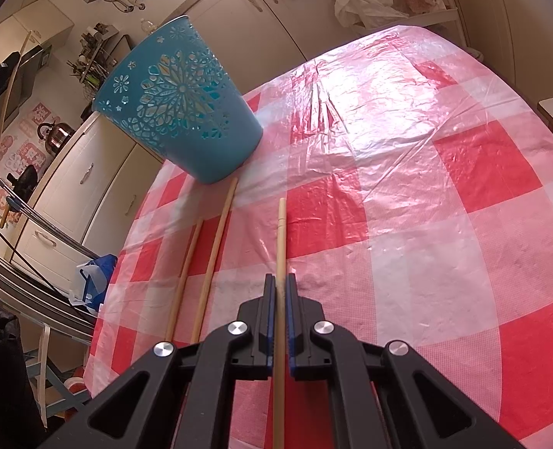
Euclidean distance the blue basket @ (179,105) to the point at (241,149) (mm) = 78
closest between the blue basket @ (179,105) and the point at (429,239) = point at (429,239)
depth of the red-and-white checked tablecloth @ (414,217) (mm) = 107
